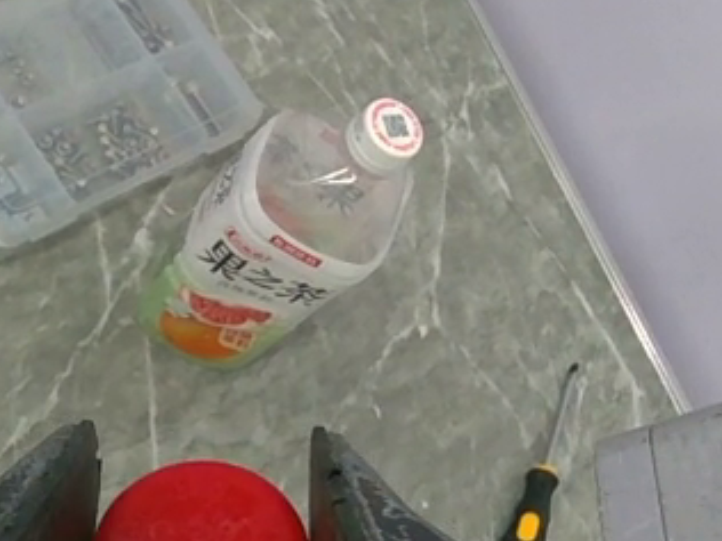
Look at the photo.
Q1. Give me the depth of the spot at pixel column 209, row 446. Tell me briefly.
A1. Roughly 578 mm from the viewpoint.

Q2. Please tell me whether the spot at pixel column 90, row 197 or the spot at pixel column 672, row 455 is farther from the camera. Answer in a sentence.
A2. The spot at pixel column 90, row 197 sits farther back.

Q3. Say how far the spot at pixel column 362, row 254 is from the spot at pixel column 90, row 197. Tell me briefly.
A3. Just about 184 mm.

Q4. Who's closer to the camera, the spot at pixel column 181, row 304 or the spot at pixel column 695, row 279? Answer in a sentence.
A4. The closer one is the spot at pixel column 181, row 304.

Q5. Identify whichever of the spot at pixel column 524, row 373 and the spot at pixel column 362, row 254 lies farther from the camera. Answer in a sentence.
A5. The spot at pixel column 524, row 373 is further.

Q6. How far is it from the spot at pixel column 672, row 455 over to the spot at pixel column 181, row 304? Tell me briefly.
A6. Best guess: 415 mm.

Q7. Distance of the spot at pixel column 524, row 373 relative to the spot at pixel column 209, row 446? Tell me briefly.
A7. About 257 mm apart.

